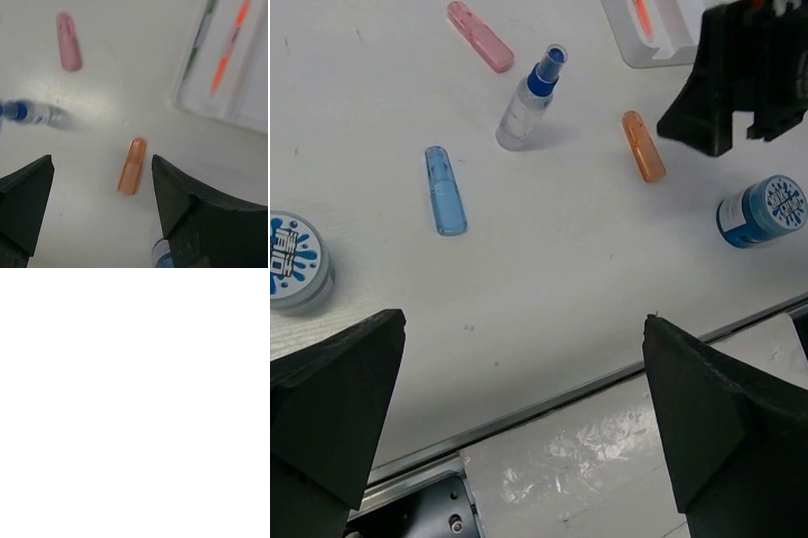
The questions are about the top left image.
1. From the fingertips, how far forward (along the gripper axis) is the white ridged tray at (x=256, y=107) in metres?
~0.145 m
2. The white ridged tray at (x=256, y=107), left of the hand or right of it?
right
